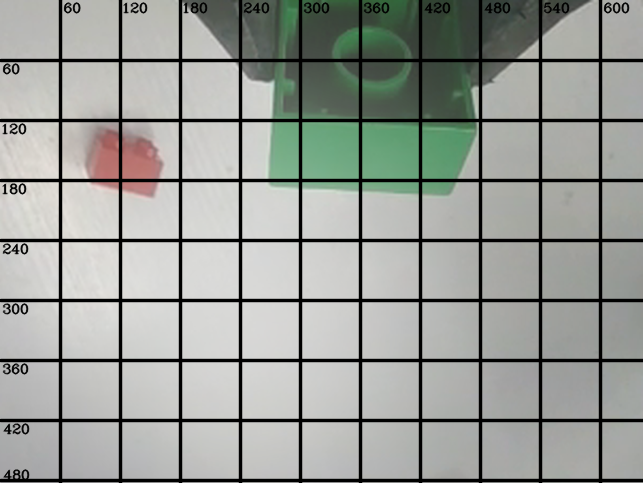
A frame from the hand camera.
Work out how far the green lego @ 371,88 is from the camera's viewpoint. 13 cm
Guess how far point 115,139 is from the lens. 40 cm
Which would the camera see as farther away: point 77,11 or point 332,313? point 332,313
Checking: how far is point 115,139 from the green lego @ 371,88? 30 cm
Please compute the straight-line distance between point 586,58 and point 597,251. 13 cm
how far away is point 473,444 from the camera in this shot 57 cm
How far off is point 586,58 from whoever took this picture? 51 cm
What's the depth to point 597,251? 56 cm
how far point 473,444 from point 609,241 16 cm
